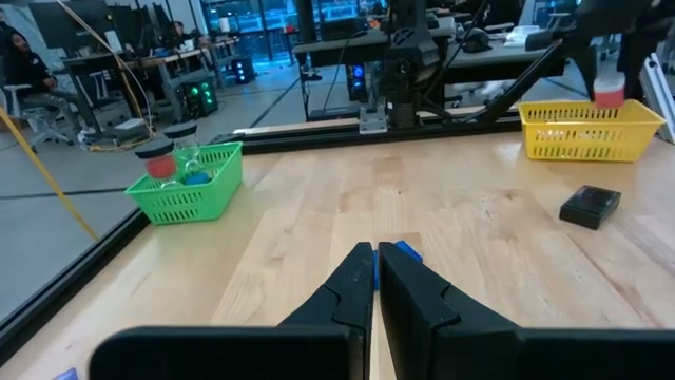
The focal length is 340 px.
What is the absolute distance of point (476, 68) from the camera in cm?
87.6

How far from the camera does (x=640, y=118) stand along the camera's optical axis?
17.86 inches

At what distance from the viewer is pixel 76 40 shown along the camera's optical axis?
325.6 centimetres

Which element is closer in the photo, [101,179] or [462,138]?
[462,138]

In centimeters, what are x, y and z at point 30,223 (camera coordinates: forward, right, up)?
(229.8, -210.7, -20.2)

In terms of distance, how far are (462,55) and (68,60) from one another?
3.832 metres

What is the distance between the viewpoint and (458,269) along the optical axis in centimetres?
30.5

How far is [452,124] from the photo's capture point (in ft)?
1.951

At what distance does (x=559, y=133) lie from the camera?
17.68 inches

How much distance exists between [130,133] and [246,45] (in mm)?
1687

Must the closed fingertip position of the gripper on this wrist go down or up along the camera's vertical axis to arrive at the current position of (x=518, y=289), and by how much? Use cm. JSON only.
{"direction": "down", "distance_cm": 5.9}

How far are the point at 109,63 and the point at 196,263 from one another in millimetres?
3965

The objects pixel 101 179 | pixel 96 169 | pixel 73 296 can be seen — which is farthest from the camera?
pixel 96 169

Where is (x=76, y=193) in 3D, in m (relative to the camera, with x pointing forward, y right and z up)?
(2.582, -2.012, -0.001)

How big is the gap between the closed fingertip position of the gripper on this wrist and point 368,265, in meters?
0.023

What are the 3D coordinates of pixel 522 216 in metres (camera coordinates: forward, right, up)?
(0.364, 0.195, -0.025)

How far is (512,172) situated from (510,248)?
172mm

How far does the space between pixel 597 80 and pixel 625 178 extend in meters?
0.142

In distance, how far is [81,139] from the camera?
3.495 meters

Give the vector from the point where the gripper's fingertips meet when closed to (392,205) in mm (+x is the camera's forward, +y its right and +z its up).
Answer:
(309, 55, 5)

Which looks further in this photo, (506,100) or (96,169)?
(96,169)

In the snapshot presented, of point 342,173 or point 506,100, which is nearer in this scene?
point 342,173

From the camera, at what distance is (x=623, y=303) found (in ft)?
0.827

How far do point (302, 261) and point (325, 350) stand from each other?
314 millimetres

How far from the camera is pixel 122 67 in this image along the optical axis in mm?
3296

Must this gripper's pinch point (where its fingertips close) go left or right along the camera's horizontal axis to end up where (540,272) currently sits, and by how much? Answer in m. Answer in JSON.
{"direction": "right", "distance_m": 0.161}

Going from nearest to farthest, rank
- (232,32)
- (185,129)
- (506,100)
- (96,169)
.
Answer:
1. (185,129)
2. (506,100)
3. (96,169)
4. (232,32)
